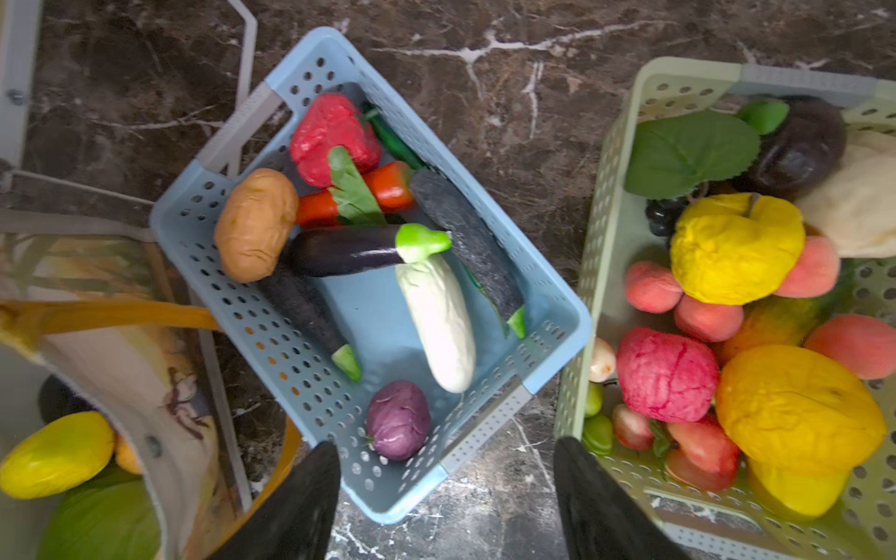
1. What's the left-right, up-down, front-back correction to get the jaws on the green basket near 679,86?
16.9 centimetres to the right, then 10.2 centimetres up, then 19.4 centimetres forward.
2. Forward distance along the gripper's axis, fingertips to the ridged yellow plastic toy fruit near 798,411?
6.3 centimetres.
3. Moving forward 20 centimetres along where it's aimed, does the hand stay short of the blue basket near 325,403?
No.
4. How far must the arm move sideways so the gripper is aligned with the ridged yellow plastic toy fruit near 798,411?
20.2 centimetres to the right.
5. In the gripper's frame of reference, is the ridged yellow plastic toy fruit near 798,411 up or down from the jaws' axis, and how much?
5.6 centimetres down.
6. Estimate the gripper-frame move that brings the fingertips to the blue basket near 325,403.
10.2 centimetres to the left, then 12.1 centimetres down, then 13.2 centimetres forward.
